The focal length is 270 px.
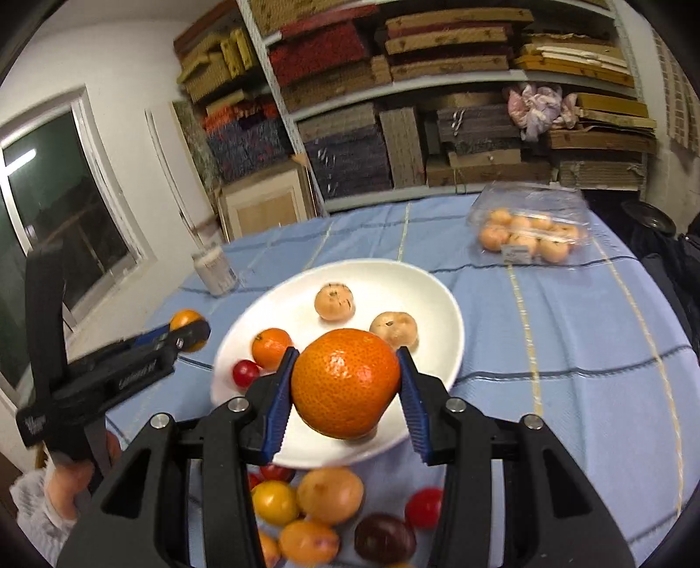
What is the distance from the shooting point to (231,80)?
42.87 inches

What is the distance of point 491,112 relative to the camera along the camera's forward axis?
861mm

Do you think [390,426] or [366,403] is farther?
[390,426]

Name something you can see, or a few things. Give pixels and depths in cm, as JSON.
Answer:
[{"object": "pebbled orange mandarin", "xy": [344, 389], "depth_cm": 9.2}, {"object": "red tomato", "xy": [245, 372], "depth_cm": 24.7}]

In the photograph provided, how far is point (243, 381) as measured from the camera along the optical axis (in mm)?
245

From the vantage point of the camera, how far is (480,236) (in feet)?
1.124

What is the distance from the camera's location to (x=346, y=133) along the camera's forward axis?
3.727 ft

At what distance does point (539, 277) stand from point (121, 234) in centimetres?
163.4

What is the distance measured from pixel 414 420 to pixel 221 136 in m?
1.766

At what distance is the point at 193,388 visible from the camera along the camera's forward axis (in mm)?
294

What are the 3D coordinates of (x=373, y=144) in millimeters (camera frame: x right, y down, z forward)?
(131, -679, 1145)

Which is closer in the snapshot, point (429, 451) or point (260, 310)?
point (429, 451)

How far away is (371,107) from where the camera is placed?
1036 millimetres

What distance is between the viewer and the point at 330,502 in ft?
0.431

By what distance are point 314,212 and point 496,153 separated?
94.6cm

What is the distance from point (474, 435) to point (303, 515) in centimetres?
16.0

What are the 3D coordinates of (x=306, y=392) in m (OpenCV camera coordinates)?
(-0.015, 0.039, 0.094)

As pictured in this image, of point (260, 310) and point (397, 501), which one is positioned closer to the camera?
point (397, 501)
